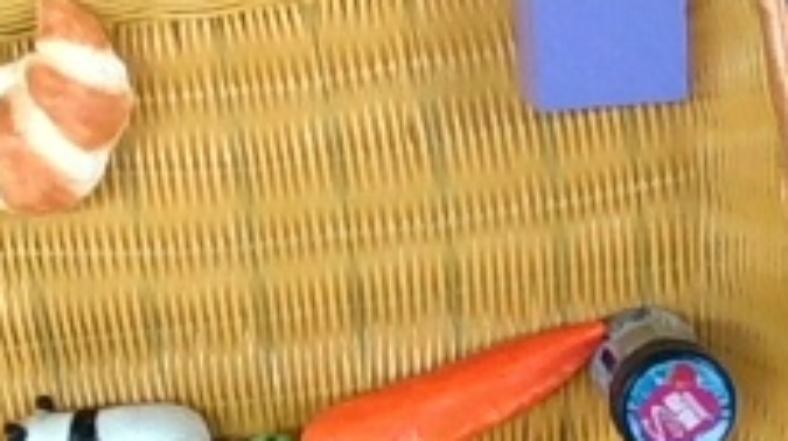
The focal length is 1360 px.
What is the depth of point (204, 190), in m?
0.600
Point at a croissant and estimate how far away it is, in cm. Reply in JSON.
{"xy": [22, 138], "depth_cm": 55.0}
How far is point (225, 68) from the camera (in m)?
0.595
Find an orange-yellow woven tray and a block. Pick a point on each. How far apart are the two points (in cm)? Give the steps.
Orange-yellow woven tray: pixel (334, 208), depth ~ 60.1 cm
Block: pixel (597, 15), depth ~ 53.1 cm
Difference across the image ~ 13.1 cm
Depth difference = 60.1 - 53.1 = 7.0 cm
Distance = sqrt(difference across the image**2 + depth difference**2) = sqrt(13.1**2 + 7.0**2) = 14.9 cm
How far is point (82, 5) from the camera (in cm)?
57.2
